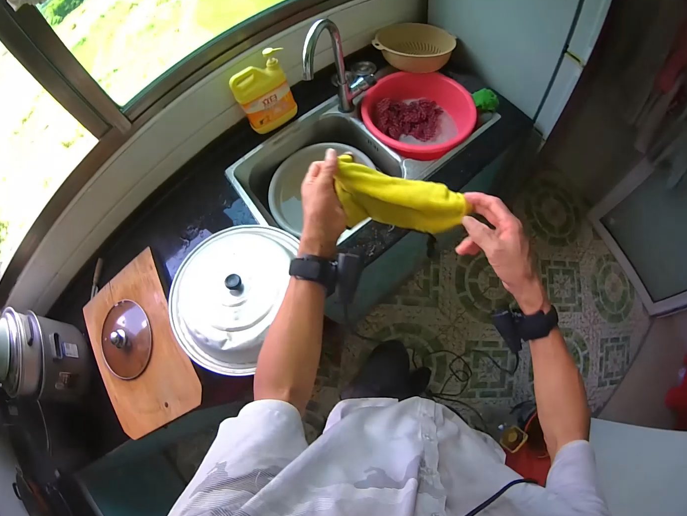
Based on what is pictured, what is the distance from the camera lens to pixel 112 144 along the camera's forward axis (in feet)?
1.983

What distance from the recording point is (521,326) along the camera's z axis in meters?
0.356

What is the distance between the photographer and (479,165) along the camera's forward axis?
0.774 metres

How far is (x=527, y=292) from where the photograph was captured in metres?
0.333

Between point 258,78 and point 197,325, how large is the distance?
614mm

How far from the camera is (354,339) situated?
4.636ft

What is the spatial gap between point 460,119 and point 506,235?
0.608 metres

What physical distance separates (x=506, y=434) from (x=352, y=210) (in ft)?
3.520

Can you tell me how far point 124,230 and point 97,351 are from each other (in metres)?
0.388

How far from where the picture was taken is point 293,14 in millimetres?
626

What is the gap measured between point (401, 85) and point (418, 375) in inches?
45.37

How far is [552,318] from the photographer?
32.1 centimetres

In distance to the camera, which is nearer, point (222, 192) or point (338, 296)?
point (338, 296)

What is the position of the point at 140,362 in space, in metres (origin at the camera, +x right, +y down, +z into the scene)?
(-0.534, 0.284, 0.645)

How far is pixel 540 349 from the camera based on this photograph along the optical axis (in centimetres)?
32.7

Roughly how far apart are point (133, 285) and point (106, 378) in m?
0.301

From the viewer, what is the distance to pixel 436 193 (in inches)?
16.71

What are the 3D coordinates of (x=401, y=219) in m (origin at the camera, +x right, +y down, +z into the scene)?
(0.092, -0.062, 0.481)

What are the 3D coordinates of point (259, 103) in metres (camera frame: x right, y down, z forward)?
(-0.224, -0.414, 0.726)
